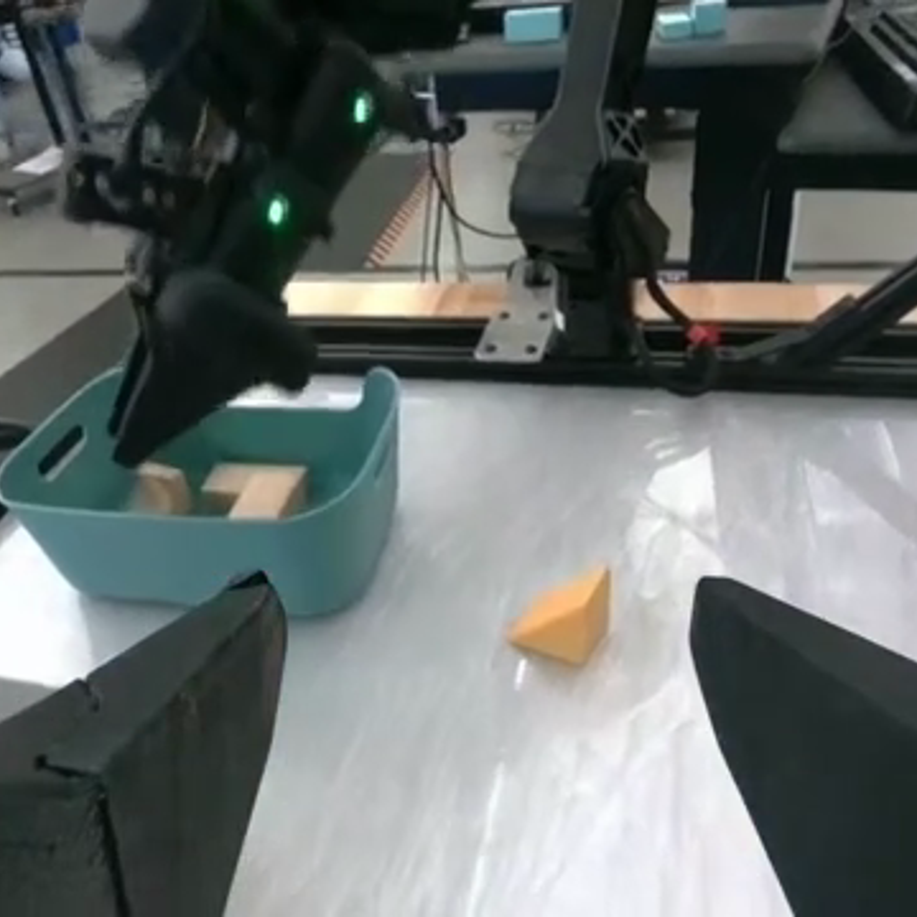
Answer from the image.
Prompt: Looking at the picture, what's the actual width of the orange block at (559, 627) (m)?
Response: 0.034

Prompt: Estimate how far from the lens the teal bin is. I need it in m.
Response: 0.440

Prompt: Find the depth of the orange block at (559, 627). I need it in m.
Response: 0.402

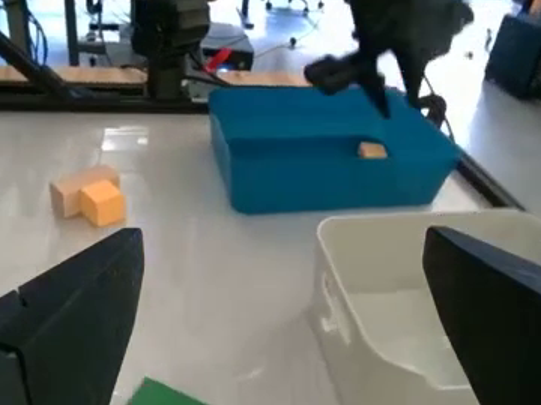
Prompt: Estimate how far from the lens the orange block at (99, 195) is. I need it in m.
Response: 0.450

